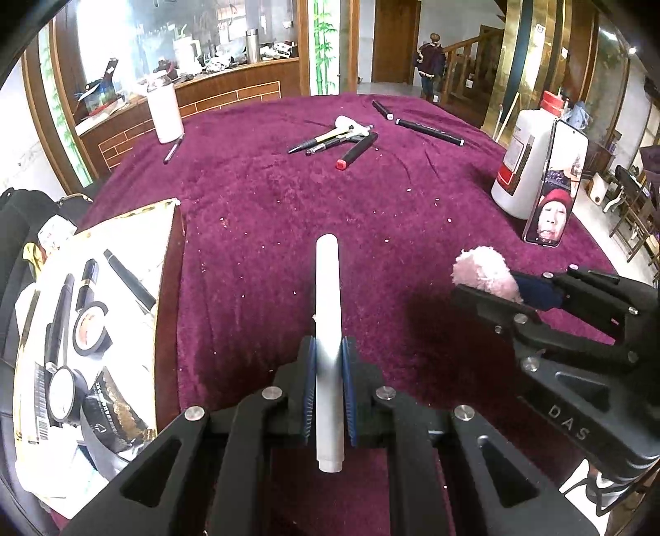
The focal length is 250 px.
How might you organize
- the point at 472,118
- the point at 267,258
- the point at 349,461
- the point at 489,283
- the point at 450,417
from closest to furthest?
1. the point at 450,417
2. the point at 489,283
3. the point at 349,461
4. the point at 267,258
5. the point at 472,118

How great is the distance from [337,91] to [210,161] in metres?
1.200

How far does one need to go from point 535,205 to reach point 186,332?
15.47 inches

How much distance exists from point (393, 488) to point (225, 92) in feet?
4.209

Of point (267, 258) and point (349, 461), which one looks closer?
point (349, 461)

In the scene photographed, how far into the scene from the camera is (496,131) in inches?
58.89

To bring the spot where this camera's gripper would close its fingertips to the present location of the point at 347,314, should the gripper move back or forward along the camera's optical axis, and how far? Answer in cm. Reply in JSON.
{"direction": "forward", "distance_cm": 6.9}

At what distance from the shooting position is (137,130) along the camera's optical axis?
2.568ft

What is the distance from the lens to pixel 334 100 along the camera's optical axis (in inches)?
22.03

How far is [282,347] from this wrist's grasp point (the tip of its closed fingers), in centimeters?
6.5

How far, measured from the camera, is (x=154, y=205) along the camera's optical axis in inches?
8.93

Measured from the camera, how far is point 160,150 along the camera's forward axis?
1.363 feet

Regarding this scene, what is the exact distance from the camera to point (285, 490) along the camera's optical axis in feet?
0.391

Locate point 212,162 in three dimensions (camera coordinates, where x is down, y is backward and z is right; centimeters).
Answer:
(-18.9, -35.5, -19.3)

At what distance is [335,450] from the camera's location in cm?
9.6

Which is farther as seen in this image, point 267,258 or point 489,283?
point 267,258

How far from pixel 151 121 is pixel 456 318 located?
1335mm

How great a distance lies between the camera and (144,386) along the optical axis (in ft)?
0.463

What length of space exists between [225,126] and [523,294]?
23.38 inches

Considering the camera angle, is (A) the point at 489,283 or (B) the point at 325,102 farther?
(B) the point at 325,102

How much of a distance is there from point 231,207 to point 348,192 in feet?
0.468

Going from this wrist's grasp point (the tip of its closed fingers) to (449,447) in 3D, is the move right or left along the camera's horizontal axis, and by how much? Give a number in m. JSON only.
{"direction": "right", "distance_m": 0.037}

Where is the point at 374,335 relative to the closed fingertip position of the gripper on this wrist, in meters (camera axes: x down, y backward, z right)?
(0.009, -0.059, 0.035)

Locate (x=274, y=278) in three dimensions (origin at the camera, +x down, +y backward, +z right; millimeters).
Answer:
(1, -220, -48)

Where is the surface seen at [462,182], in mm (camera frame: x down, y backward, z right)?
(-143, -324, 201)

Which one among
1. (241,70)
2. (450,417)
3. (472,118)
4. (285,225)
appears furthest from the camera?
(472,118)

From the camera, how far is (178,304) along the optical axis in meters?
0.201
